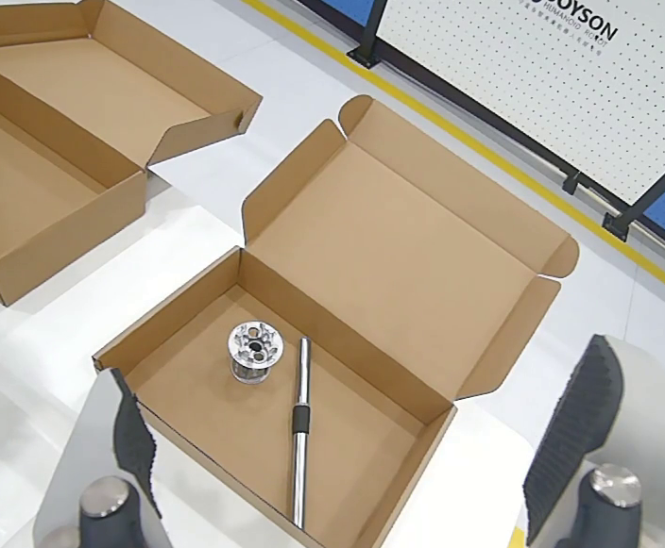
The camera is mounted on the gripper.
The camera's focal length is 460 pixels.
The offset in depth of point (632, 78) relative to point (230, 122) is 775 mm.
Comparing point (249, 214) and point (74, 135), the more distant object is point (74, 135).
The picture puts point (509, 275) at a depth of 533 mm.
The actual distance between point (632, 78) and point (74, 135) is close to 1610 mm.
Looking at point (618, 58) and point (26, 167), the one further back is point (618, 58).
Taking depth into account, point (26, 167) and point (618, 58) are 1641 mm apart.
